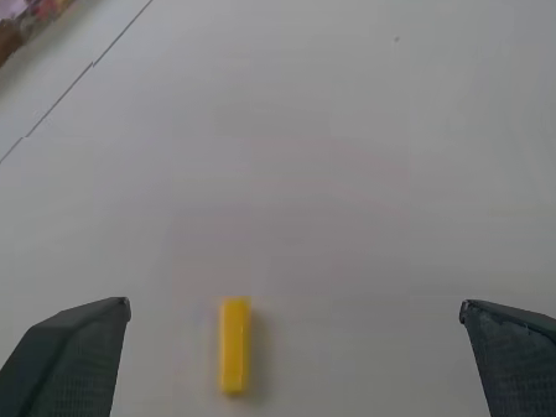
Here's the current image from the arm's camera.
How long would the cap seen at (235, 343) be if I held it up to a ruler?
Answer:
35 mm
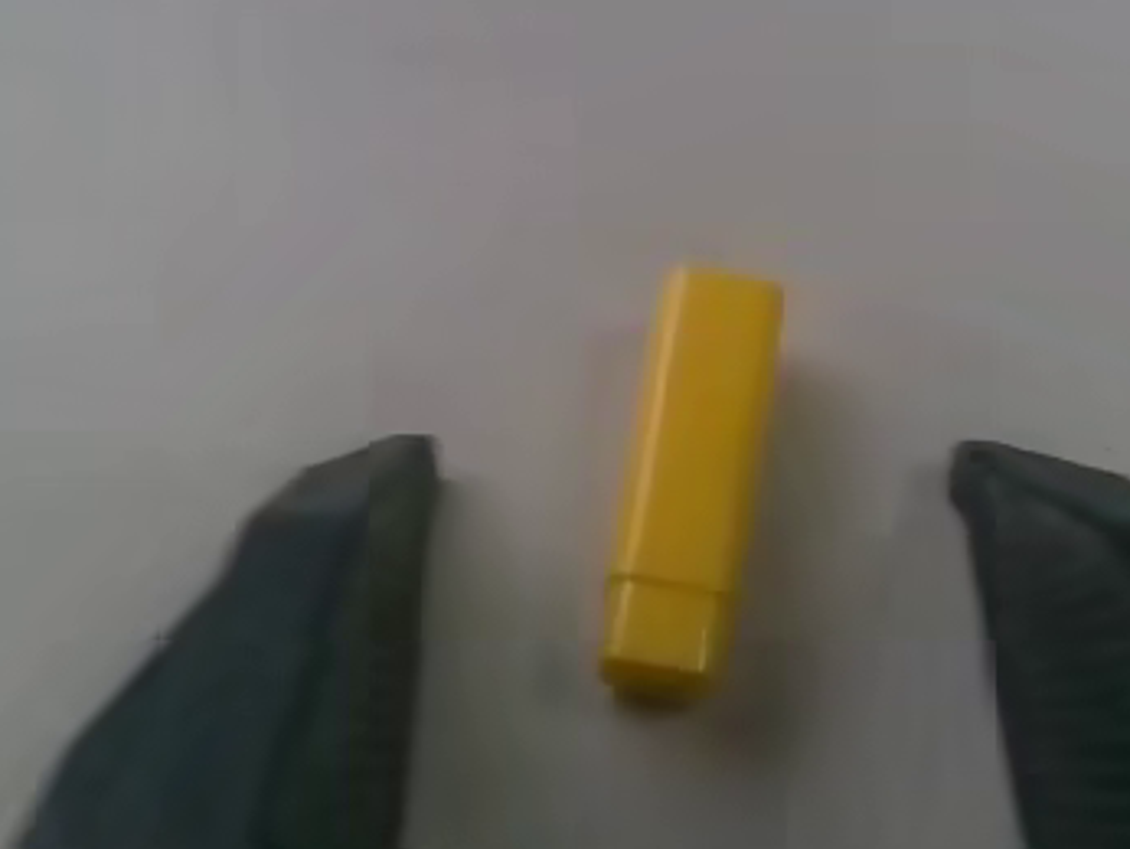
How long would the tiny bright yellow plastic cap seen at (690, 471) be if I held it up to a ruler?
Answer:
34 mm
